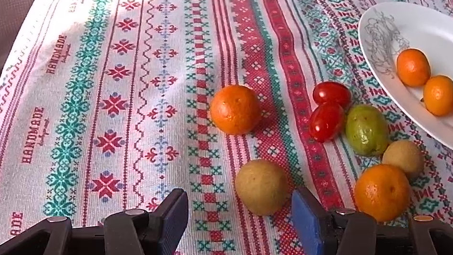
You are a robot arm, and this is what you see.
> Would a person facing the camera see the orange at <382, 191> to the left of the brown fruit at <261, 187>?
yes
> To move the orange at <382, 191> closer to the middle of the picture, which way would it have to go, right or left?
left
